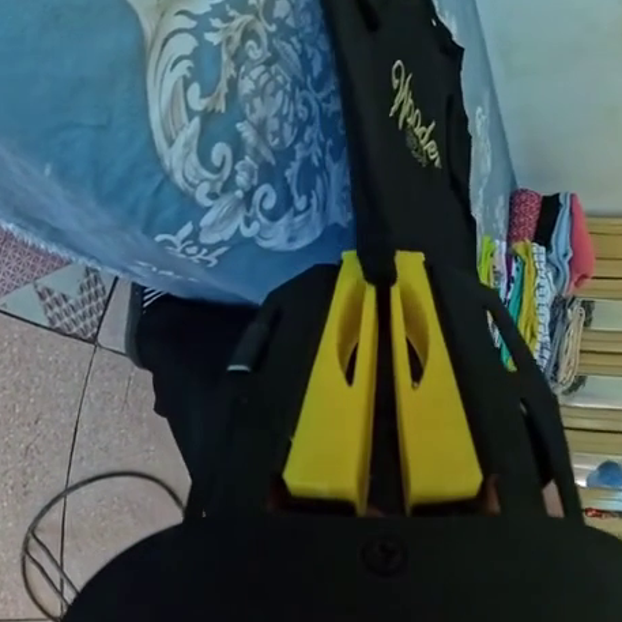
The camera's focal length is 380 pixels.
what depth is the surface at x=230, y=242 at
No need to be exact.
It's 0.33 m away.

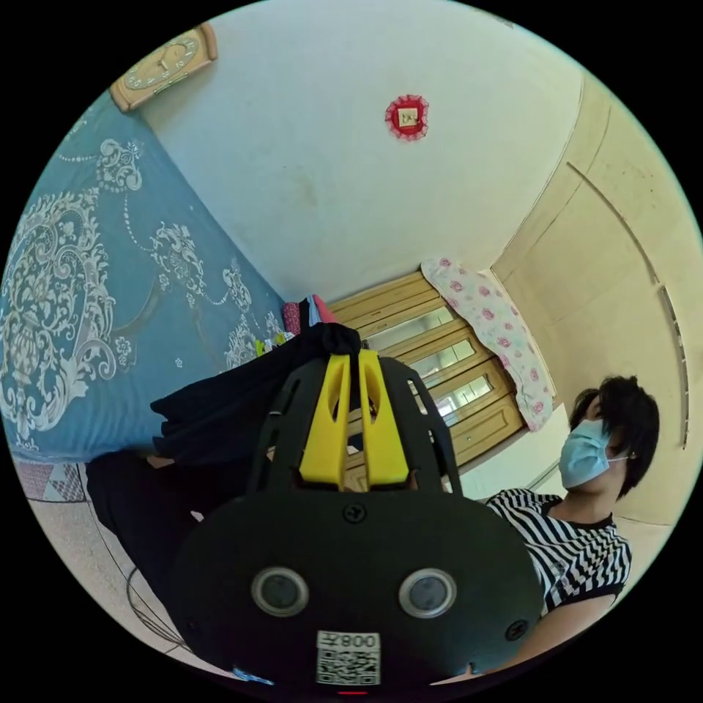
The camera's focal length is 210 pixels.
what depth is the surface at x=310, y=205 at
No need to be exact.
It's 1.17 m away.

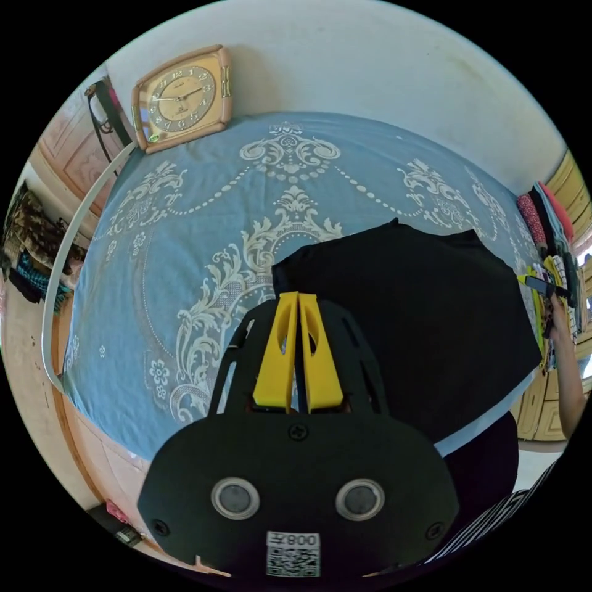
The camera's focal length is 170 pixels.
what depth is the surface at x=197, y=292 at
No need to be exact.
It's 0.28 m away.

